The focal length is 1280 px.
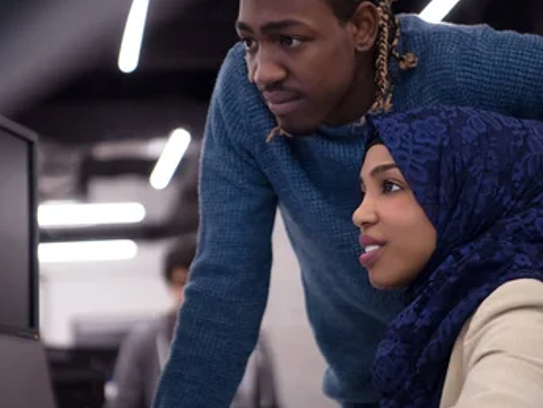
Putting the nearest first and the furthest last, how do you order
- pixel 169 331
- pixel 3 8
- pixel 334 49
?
pixel 3 8, pixel 334 49, pixel 169 331

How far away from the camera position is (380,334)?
177cm

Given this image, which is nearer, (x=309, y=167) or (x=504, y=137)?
(x=504, y=137)

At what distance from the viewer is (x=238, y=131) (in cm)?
171

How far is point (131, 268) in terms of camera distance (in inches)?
414

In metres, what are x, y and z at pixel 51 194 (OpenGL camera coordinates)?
(-1.77, 0.08, -10.34)

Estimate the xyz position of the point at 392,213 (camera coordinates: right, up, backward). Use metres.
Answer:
(0.12, -0.01, -1.26)

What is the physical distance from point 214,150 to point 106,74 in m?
7.25

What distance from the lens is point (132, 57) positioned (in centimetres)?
798

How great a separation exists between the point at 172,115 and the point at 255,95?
24.6 feet

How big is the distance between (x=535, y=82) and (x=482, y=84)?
0.06m

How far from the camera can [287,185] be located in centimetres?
168

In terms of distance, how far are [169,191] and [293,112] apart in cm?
892

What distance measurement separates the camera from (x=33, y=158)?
201cm

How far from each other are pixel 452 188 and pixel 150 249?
936cm

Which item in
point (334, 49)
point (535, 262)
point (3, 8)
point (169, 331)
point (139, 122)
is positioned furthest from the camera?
point (139, 122)

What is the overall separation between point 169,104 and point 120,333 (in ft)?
7.05

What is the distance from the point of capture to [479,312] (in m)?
1.08

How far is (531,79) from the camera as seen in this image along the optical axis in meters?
1.52

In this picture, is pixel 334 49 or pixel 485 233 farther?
pixel 334 49

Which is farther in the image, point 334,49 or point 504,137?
point 334,49

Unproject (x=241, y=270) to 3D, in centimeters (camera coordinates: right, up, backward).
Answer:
(-4, -9, -171)

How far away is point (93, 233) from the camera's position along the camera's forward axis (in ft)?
34.6
